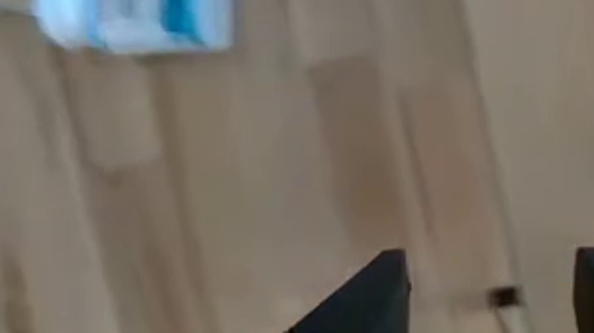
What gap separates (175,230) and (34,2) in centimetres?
14.0

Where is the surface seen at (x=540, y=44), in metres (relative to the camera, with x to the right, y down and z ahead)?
(0.076, -0.039, 0.190)

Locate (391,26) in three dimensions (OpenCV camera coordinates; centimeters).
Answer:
(5.1, -7.6, 34.1)

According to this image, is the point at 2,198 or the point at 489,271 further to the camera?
the point at 2,198

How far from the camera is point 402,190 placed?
34.4cm

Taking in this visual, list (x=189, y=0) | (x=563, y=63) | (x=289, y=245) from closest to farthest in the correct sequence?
(x=563, y=63) → (x=189, y=0) → (x=289, y=245)

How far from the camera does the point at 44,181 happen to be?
0.376 m

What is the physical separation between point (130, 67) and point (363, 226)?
0.494 ft

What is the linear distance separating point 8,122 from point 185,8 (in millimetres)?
123

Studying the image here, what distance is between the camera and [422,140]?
0.341m

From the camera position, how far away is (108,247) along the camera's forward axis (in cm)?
37.2

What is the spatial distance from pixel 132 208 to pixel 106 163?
0.028 meters

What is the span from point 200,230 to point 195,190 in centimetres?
2.1

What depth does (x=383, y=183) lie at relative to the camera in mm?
346

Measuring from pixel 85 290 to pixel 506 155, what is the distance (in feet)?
0.863

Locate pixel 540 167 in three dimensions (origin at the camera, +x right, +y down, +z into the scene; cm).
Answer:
(7.7, 0.0, 19.1)

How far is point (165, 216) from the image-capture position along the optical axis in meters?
0.366

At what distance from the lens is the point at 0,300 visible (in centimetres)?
38.2

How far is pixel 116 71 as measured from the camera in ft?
1.204

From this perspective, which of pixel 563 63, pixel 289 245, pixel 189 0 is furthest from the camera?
pixel 289 245

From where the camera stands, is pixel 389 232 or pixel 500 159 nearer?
pixel 500 159

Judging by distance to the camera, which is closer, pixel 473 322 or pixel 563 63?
pixel 563 63

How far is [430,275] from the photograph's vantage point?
1.127 feet
